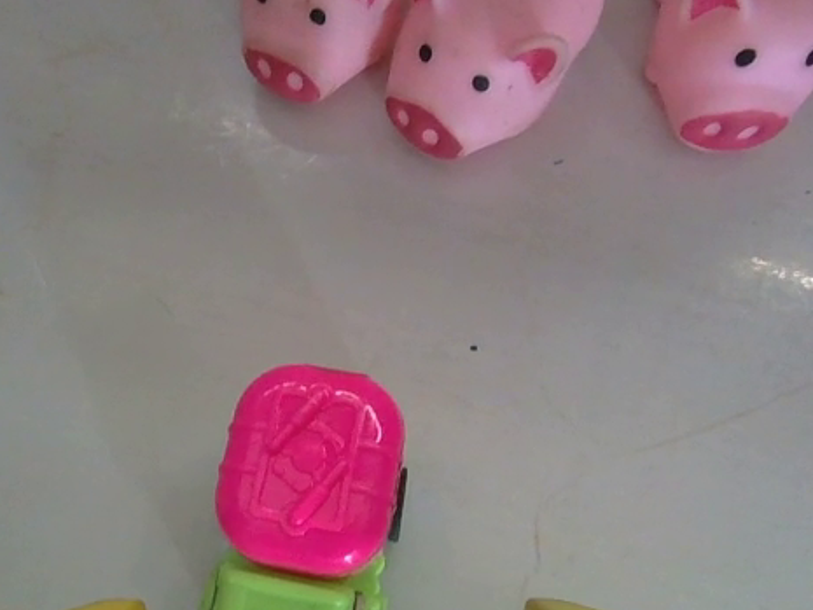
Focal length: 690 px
### Before I do anything, I need to know how wide the pink-topped car at 308,497 is. Reply in plain English.
The width of the pink-topped car at 308,497 is 2.6cm.

### Estimate, in the real 3D scene, the distance from the small pink plastic pig-shaped toy at 317,28 to the small pink plastic pig at 492,41. Reply in plain English.
The direct distance between the small pink plastic pig-shaped toy at 317,28 and the small pink plastic pig at 492,41 works out to 3.1cm.

